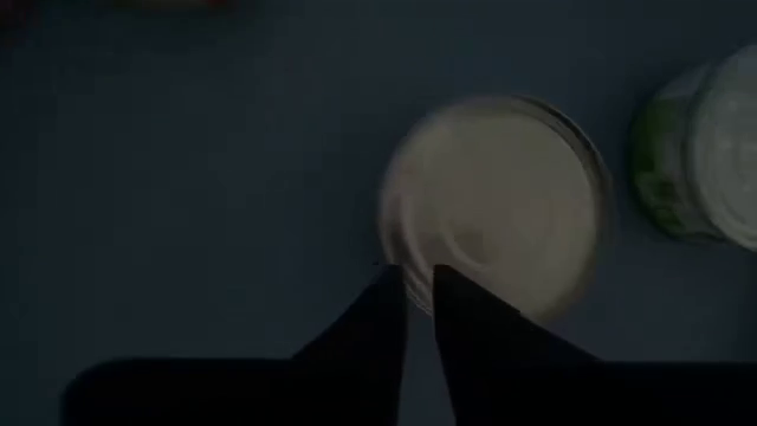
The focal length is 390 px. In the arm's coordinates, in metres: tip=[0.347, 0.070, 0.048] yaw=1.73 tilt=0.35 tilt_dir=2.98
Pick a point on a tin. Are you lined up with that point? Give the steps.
Tin: pixel (497, 206)
Spot straight below the gripper: (411, 273)
Error right in the image ≈ 0.028 m
Error up in the image ≈ 0.022 m
Image right, in the arm's axes = (cos(yaw), sin(yaw)) = (cos(1.73), sin(1.73)) = (-0.159, 0.987)
Image up, in the arm's axes = (-sin(yaw), cos(yaw)) = (-0.987, -0.159)
Move = error right × image right + error up × image up = 0.028 × (-0.159, 0.987) + 0.022 × (-0.987, -0.159) = (-0.026, 0.024) m
Goal = tip + move = (0.347, 0.070) + (-0.026, 0.024) = (0.321, 0.094) m
Distance to move = √((-0.026)² + 0.024²) = 0.035 m
Lined up (within 0.02 m)? 0.035 ≥ 0.02, so no
